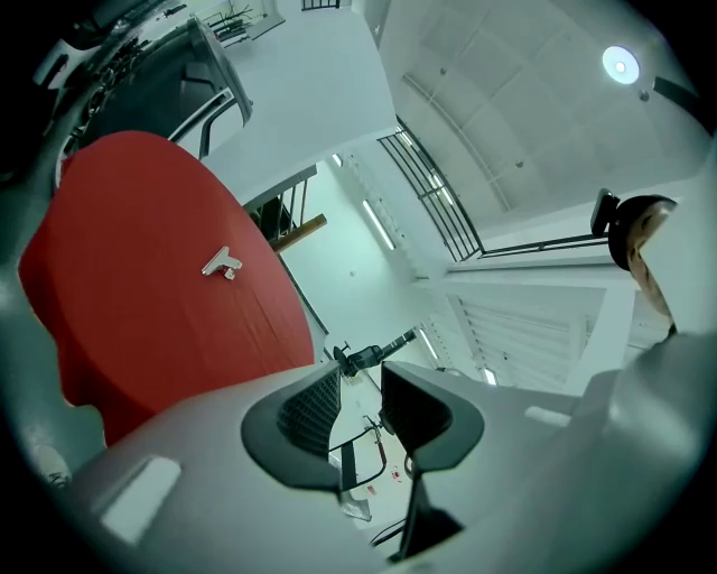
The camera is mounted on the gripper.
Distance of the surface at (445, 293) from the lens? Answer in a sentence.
The distance from the camera to the surface at (445, 293) is 2.950 m.
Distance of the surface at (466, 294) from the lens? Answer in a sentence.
The distance from the camera to the surface at (466, 294) is 2.363 m.
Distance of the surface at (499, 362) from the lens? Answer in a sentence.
The distance from the camera to the surface at (499, 362) is 2.429 m.
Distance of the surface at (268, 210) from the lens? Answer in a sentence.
The distance from the camera to the surface at (268, 210) is 2.486 m.
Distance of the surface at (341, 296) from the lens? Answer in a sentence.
The distance from the camera to the surface at (341, 296) is 4.074 m.
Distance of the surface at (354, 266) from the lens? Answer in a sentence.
The distance from the camera to the surface at (354, 266) is 4.067 m.
